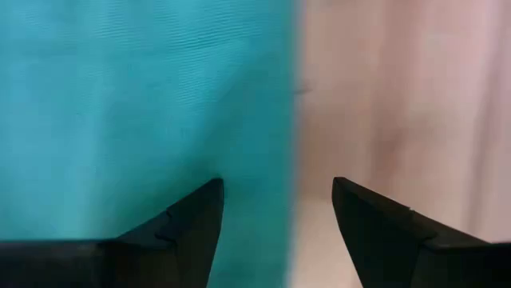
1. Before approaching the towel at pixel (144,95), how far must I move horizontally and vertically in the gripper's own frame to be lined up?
The gripper should go 2.5 in left and 1.4 in up.
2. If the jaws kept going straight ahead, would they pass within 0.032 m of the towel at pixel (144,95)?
No
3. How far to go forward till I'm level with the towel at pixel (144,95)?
Estimated 1.0 in.
